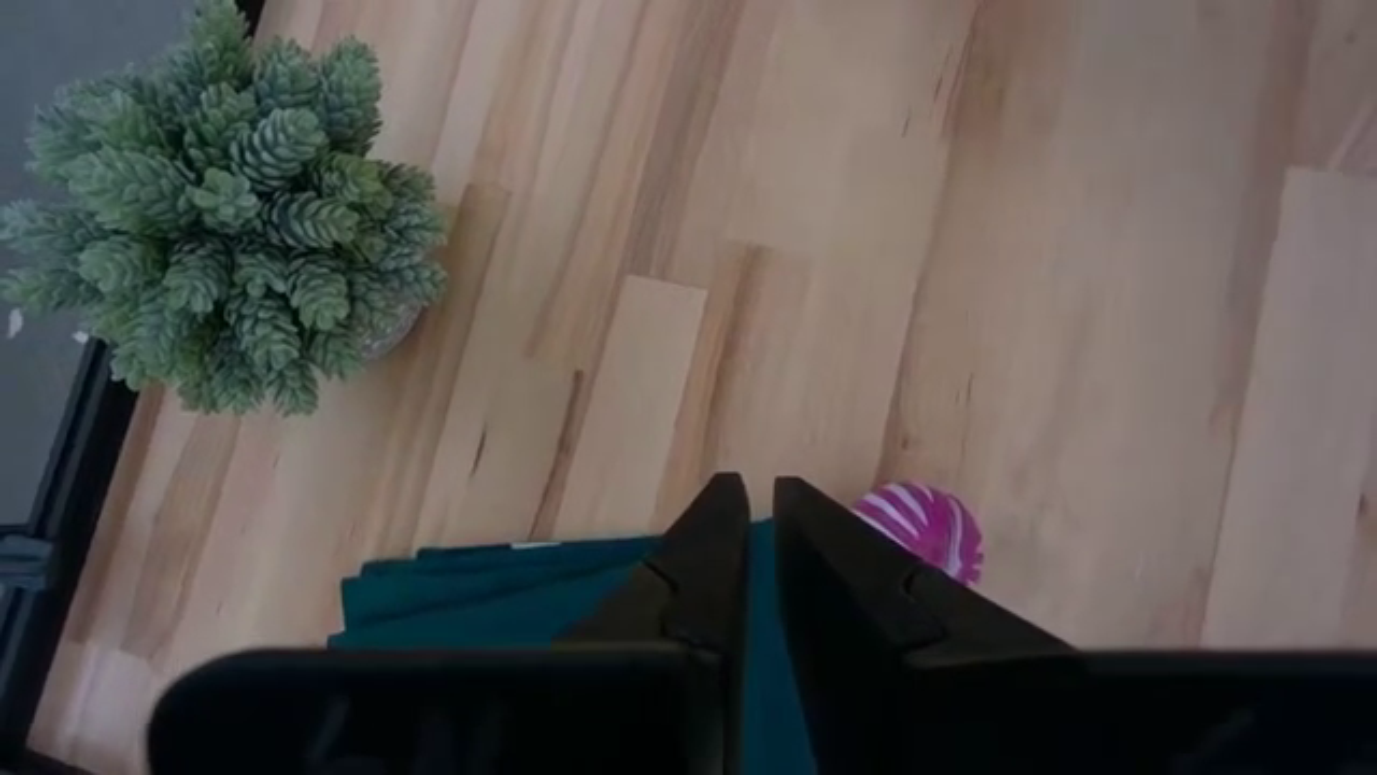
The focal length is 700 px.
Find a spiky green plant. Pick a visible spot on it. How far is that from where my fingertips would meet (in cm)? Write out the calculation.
Where the fingertips would meet: pixel (758, 516), depth ≈ 11.0 cm
Spiky green plant: pixel (231, 248), depth ≈ 24.6 cm
Forward = object depth − fingertip depth = 24.6 − 11.0 = 13.6 cm
Right of the fingertips ≈ -17.5 cm
Down from the fingertips ≈ -7.1 cm
Straight-line distance = √(forward² + right² + down²) = √(13.6² + (-17.5)² + (-7.1)²) = 23.3 cm
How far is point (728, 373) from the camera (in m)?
0.326
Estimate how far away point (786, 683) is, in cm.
28.8
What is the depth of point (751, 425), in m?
0.321
